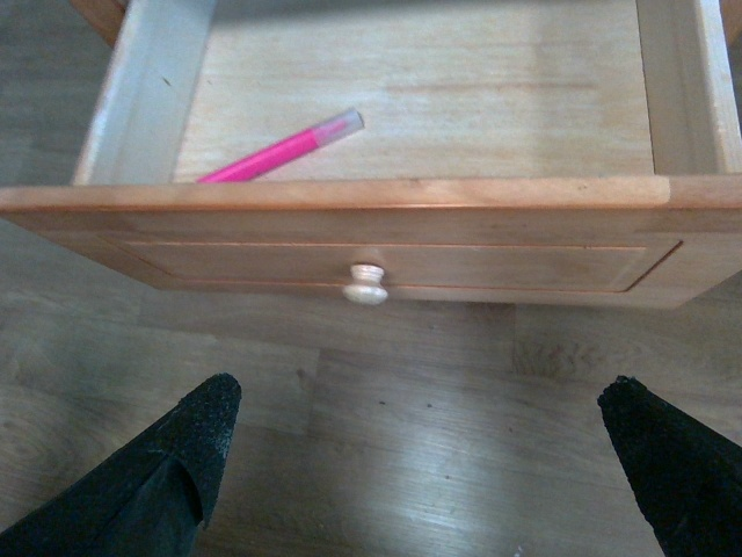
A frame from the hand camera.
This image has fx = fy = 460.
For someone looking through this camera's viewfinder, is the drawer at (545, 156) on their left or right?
right
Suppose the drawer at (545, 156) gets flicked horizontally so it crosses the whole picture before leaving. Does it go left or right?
left
